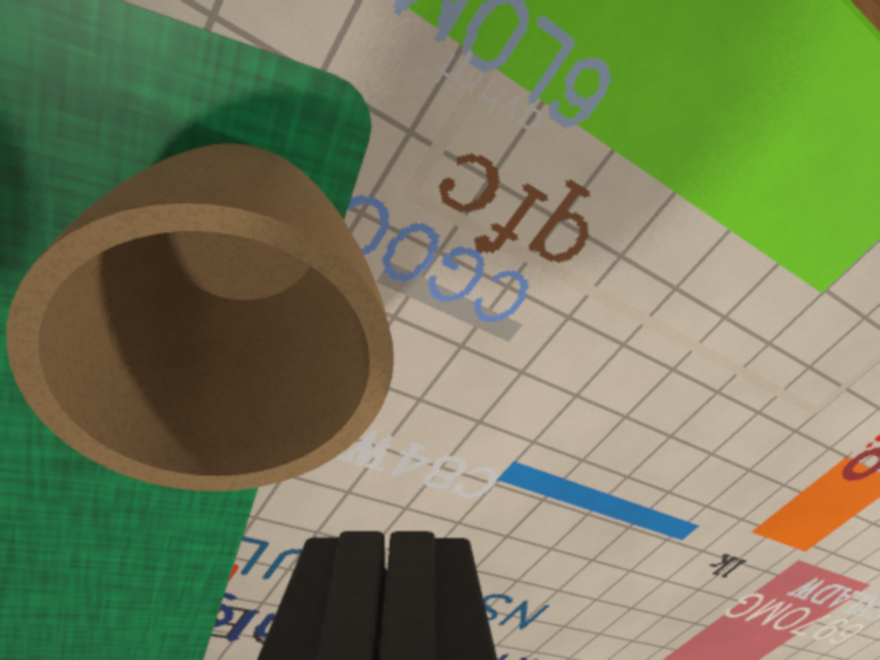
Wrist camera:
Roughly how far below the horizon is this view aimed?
53 deg
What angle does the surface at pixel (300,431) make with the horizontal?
86 deg
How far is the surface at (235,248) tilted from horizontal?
0 deg
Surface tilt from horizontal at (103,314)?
80 deg
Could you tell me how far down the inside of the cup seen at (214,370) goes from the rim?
5.4 cm
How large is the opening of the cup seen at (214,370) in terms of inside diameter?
5.9 cm
